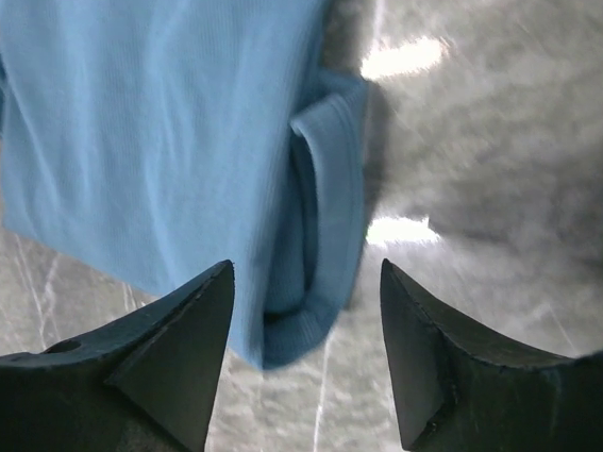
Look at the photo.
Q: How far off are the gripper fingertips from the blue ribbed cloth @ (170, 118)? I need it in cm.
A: The fingertips are 11cm from the blue ribbed cloth @ (170, 118).
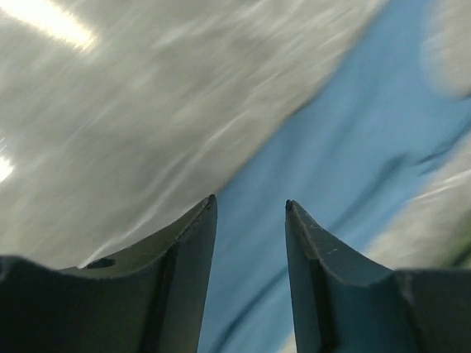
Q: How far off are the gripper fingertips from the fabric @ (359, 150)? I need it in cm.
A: The fingertips are 24cm from the fabric @ (359, 150).
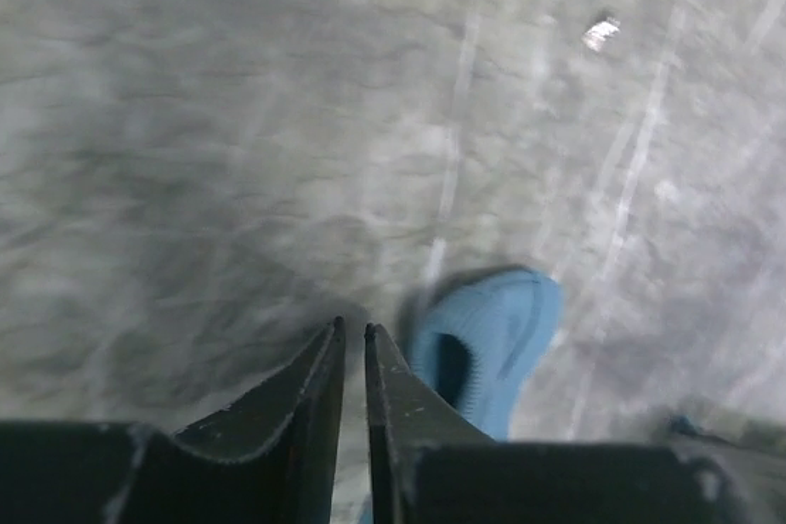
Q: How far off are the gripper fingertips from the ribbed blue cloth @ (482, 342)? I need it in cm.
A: The fingertips are 4cm from the ribbed blue cloth @ (482, 342).
